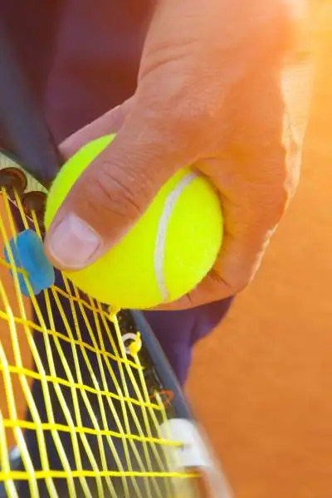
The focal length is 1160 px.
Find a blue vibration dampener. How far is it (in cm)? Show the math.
Pixel: (31, 262)
Endpoints: (19, 233), (41, 291)
Size in the image = sqrt((41 - 19)**2 + (291 - 233)**2) = 62 px
Actual size ~ 2.5 cm
Depth = focal length * actual size / size in the image = 1160 * 2.5 / 62 = 46.8 cm
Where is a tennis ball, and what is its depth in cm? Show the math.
Pixel: (149, 240)
Endpoints: (45, 215), (216, 255)
Size in the image = sqrt((216 - 45)**2 + (255 - 215)**2) = 176 px
Actual size ~ 6.5 cm
Depth = focal length * actual size / size in the image = 1160 * 6.5 / 176 = 42.8 cm
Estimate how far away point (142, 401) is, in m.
0.514
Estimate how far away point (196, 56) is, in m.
0.403
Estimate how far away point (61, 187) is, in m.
0.432
